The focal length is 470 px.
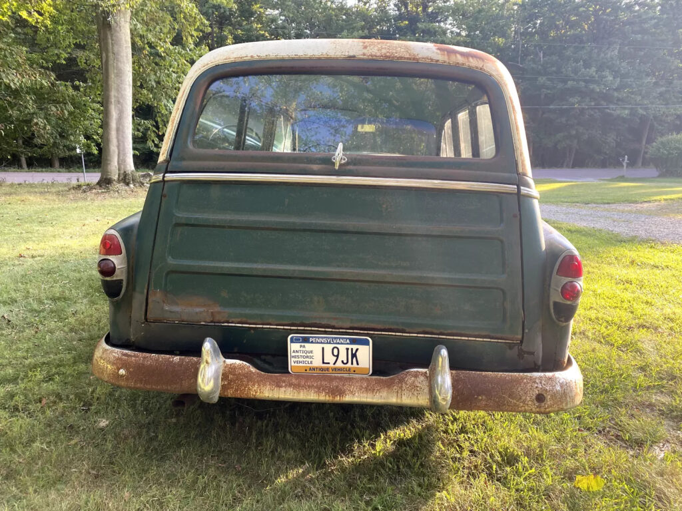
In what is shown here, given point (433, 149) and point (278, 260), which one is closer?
point (278, 260)

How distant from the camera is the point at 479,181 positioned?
2.05 m

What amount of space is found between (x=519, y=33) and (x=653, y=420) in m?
42.9

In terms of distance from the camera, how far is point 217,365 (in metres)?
1.90

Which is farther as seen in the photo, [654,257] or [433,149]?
[654,257]

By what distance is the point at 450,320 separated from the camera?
6.60ft

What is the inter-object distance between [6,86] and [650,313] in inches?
734

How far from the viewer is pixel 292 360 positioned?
2049 mm

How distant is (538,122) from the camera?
129 feet

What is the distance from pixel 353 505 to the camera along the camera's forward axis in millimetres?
1933

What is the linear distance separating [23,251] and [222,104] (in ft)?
16.8

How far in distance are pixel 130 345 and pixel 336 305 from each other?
975 millimetres

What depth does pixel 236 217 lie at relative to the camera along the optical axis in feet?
6.81

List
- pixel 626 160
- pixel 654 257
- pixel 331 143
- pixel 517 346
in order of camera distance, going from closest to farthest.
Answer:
pixel 517 346 < pixel 331 143 < pixel 654 257 < pixel 626 160

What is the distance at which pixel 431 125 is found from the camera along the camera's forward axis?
2.59 metres

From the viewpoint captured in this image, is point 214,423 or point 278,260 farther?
point 214,423

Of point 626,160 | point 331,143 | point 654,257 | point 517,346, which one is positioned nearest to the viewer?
point 517,346

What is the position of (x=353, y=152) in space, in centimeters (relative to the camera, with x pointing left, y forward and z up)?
(-7, 241, 54)

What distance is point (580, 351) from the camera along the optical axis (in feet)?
11.2

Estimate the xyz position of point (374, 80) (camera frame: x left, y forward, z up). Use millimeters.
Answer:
(-166, 2295, 866)

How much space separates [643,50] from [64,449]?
47273mm

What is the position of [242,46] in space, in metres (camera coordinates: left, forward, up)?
(0.48, 2.29, 1.03)

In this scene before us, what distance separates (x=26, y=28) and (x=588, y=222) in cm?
2117
